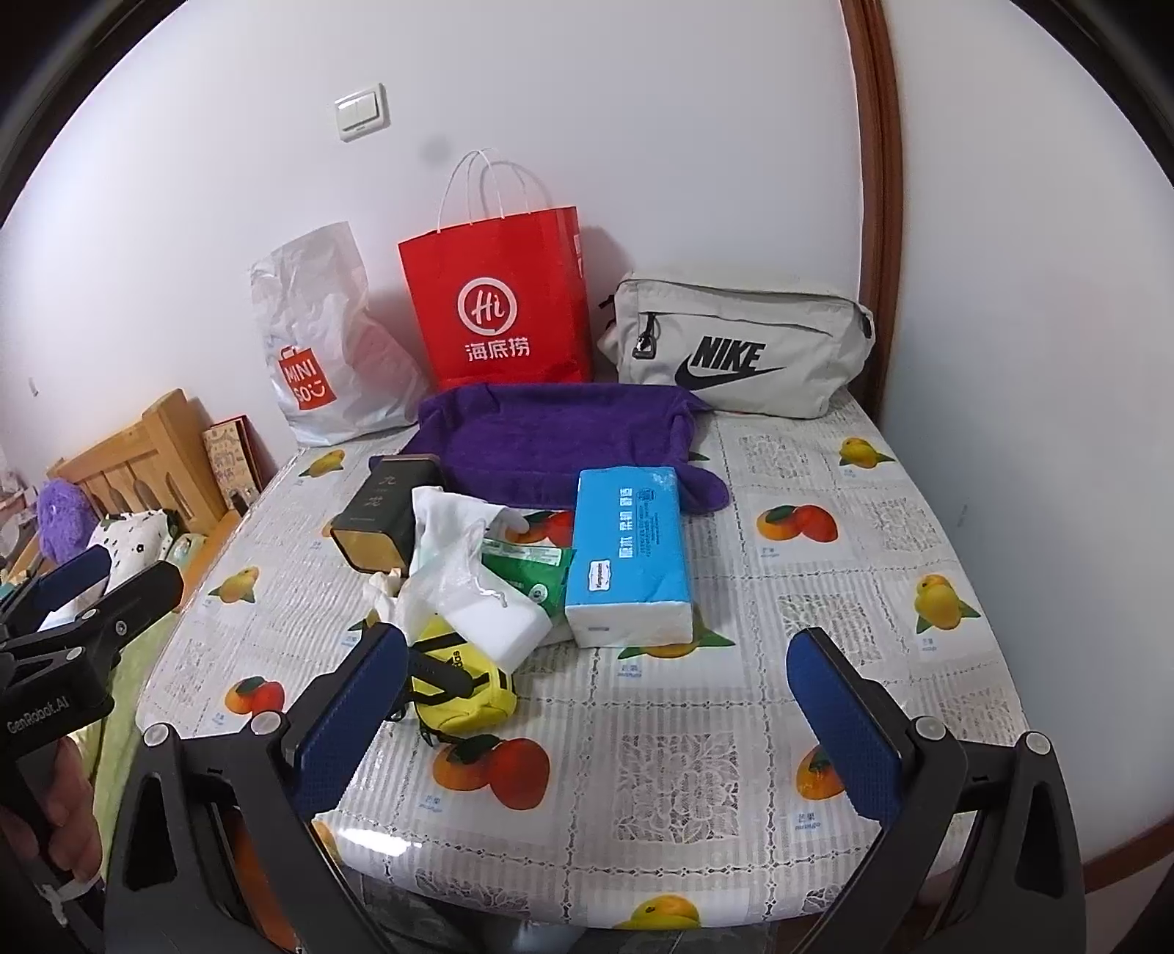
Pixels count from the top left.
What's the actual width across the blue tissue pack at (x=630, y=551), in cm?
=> 8.4
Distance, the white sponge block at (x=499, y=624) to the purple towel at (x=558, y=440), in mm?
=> 309
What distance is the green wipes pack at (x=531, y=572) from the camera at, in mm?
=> 347
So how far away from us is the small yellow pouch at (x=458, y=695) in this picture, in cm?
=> 27.7
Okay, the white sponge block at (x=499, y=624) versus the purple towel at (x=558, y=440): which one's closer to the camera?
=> white sponge block
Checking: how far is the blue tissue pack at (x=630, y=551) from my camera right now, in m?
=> 0.327
